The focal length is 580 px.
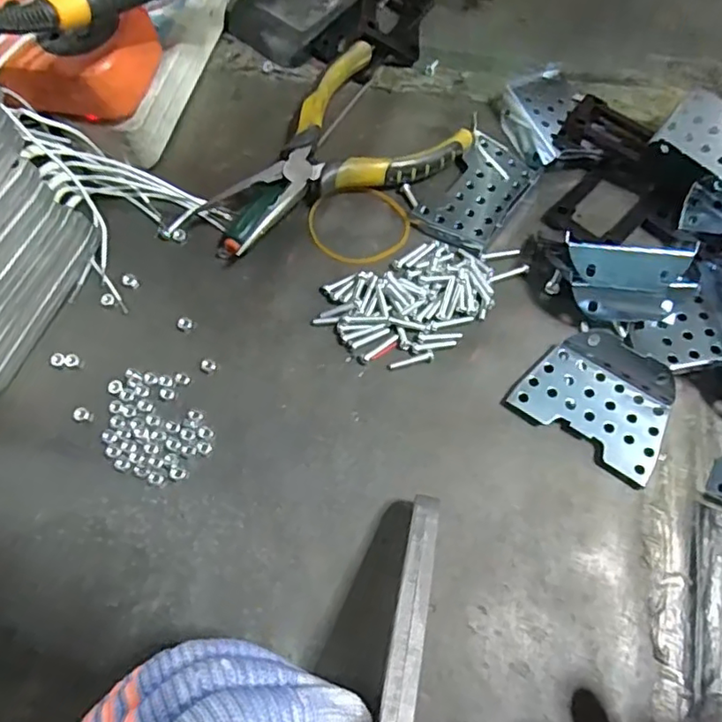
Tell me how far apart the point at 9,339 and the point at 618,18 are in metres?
0.421

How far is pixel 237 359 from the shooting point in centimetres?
29.9

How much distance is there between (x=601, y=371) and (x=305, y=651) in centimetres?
18.9

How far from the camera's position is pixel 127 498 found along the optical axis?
0.891 feet

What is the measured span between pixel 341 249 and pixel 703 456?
0.207 metres

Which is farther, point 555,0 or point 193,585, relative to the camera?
point 555,0

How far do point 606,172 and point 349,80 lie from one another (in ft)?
0.547

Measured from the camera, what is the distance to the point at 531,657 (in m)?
0.242

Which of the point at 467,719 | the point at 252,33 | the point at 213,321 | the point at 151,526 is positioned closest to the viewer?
the point at 467,719

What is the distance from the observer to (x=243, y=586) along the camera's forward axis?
10.04 inches

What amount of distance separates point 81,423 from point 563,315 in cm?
24.9

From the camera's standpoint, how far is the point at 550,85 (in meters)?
0.354

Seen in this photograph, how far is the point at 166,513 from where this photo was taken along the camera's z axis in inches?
10.60

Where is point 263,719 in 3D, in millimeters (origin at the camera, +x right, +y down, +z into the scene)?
(-27, 98, 159)

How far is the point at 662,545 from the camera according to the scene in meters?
0.260

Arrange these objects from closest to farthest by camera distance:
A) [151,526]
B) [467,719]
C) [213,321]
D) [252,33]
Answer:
[467,719], [151,526], [213,321], [252,33]

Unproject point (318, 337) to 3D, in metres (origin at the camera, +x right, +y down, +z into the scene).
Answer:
(-0.022, -0.012, 0.303)

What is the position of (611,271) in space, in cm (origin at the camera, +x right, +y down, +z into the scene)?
(12.1, -4.3, 28.3)

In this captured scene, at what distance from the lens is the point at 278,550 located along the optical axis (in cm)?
26.2

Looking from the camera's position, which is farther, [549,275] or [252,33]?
[252,33]

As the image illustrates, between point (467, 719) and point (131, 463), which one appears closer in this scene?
point (467, 719)

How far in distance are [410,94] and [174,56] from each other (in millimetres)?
143

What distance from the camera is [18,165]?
262 mm
